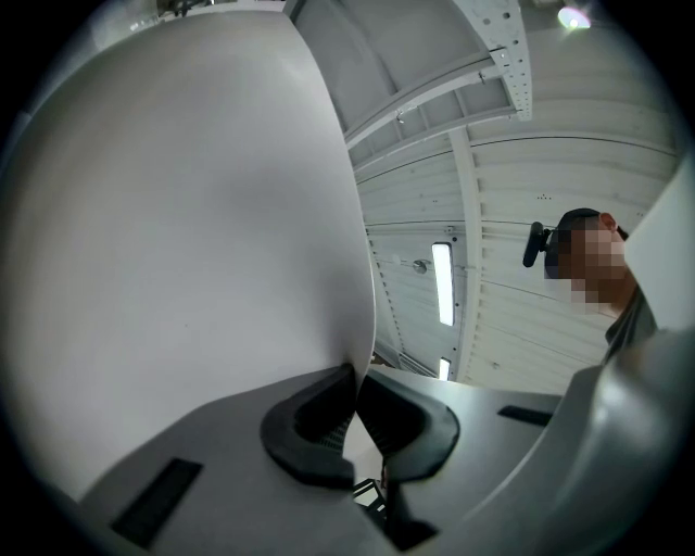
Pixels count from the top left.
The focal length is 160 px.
the spot at pixel (497, 331)–the spot at pixel (493, 353) distance (m): 0.47
the spot at pixel (497, 331) distance to camera (m): 2.02
the spot at pixel (493, 353) observed depth (m): 2.13
